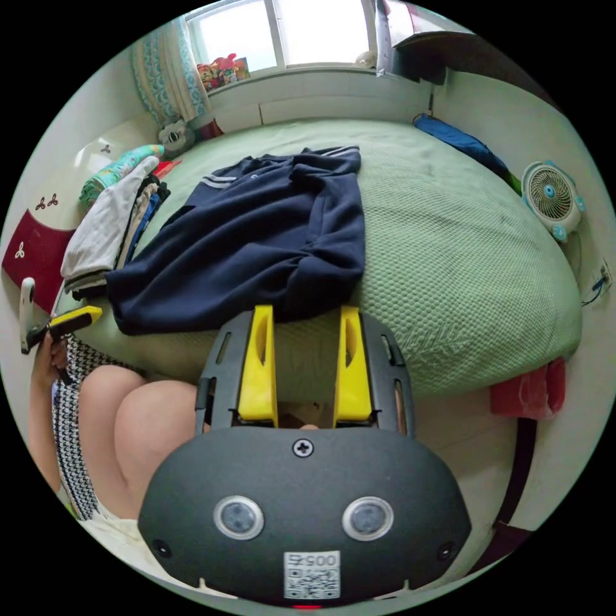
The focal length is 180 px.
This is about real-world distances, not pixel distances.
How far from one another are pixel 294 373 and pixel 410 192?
0.333 meters

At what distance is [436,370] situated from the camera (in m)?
0.158

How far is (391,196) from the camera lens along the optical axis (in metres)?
0.237

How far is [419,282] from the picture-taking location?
17.3 cm

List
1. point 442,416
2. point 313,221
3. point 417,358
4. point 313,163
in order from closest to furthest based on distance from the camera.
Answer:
point 417,358 → point 313,221 → point 313,163 → point 442,416

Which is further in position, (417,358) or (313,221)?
(313,221)

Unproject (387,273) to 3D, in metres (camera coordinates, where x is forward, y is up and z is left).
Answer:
(0.179, 0.043, -0.083)

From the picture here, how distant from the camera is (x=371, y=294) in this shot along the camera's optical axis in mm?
171

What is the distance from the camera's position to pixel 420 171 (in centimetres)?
28.0

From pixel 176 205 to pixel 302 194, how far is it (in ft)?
1.206

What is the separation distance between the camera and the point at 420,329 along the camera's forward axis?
158 millimetres

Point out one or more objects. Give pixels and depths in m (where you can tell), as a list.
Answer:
- small fan (552, 192)
- dark blue t-shirt (256, 244)
- green bed (462, 269): 0.180 m

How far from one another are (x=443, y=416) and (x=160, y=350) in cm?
79.0

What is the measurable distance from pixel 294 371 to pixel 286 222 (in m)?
0.180

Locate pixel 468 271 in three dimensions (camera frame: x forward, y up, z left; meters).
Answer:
(0.178, 0.055, -0.209)

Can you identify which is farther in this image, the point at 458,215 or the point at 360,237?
the point at 458,215

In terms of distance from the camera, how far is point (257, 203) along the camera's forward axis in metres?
0.224

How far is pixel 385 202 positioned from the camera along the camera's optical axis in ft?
0.757
